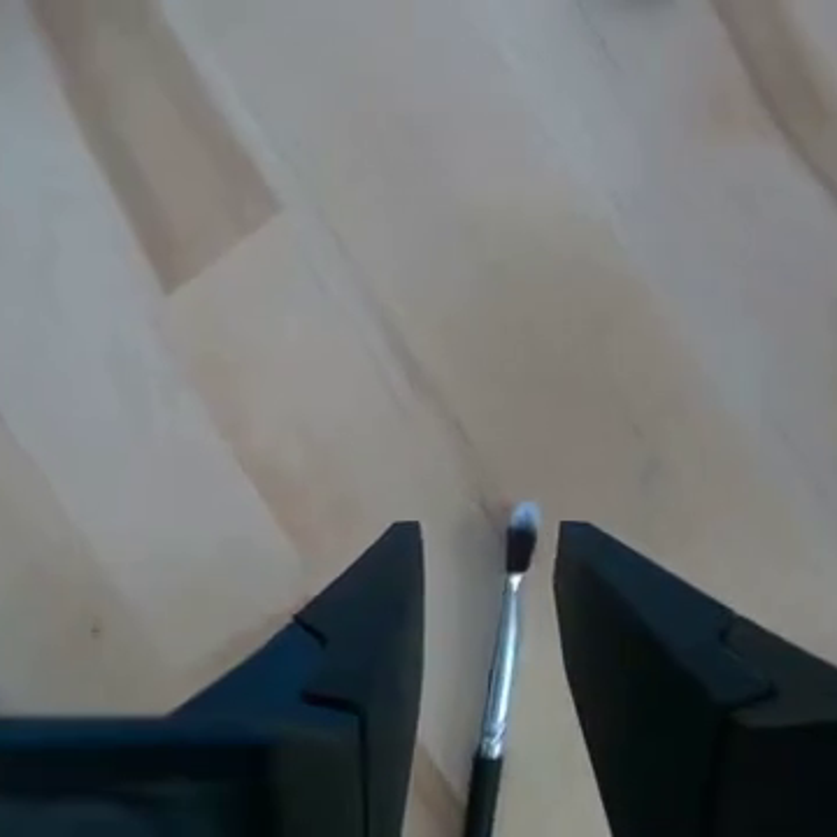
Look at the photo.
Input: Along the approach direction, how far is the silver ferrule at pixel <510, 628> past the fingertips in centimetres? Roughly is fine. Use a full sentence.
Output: Depth-wise, along the approach, the silver ferrule at pixel <510, 628> lies in front of the fingers by 3 cm.
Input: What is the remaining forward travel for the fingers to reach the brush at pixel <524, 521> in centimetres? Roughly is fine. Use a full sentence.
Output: Ignoring sideways offset, the brush at pixel <524, 521> is ahead of the fingertips along the gripper's axis by 4 cm.
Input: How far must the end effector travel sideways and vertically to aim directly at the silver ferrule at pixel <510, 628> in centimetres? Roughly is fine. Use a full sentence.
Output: Lining the jaws up with the silver ferrule at pixel <510, 628> requires a translation of 1 cm right and 4 cm down.
